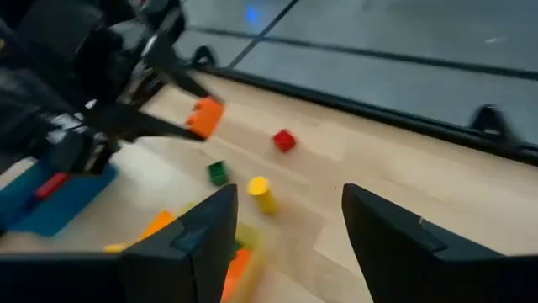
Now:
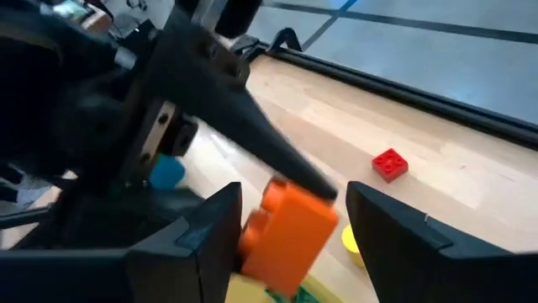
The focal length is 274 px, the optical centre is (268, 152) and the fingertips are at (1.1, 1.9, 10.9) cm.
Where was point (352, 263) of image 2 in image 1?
[259, 212]
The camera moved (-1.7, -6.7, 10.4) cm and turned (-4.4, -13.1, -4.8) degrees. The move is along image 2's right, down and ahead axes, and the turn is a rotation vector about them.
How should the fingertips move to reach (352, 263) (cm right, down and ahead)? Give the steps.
Match in image 1: (259, 212)
Lens distortion: small
Corrected for the turn = (259, 212) rotated by (4.4, 13.1, 4.8) degrees = (318, 193)
Disparity in y = 193 - 263 = -70 px
Pixels from centre = 193 - 152 = 41 px
Depth = (focal length * move down - pixels from centre * move ahead) / disparity = (274 * (-6.7) - 41 * 10.4) / (-70) = (-1835.8 - 426.4) / (-70) = -2262.2 / (-70) = 32.3 cm
Right of the camera ~ 10.1 cm
Down from the camera ~ 13.3 cm
Offset = (right, down, depth) - fingertips = (10.1, 13.3, 32.3) - (1.1, 1.9, 10.9) = (9.0, 11.4, 21.4) cm
Between the fingers? no
